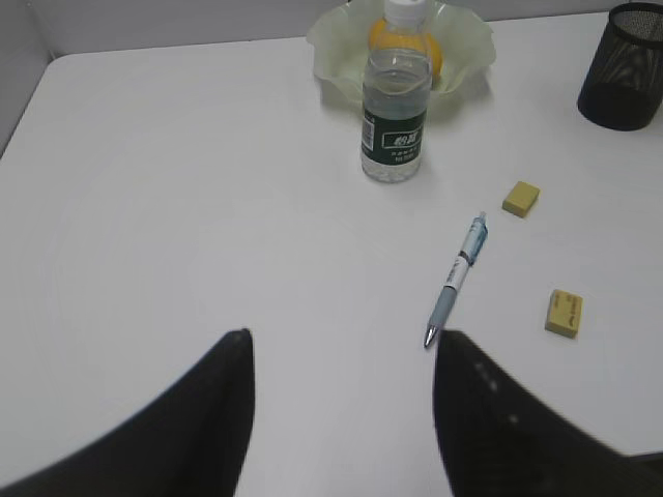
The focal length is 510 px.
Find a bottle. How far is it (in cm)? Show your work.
Pixel: (397, 75)
Edges: (363, 90), (428, 92)
Size in the image = √((428 − 363)² + (92 − 90)²) = 65 px
Real size ≈ 5.6 cm
Distance = focal length × real size ÷ size in the image = 510 × 5.6 ÷ 65 = 43.9 cm
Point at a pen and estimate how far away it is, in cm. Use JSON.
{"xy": [478, 233], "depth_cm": 44.7}
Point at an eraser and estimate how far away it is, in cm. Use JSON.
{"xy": [565, 310], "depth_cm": 38.8}
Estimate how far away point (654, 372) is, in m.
0.366
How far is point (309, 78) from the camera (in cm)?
62.8
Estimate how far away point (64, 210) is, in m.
0.490
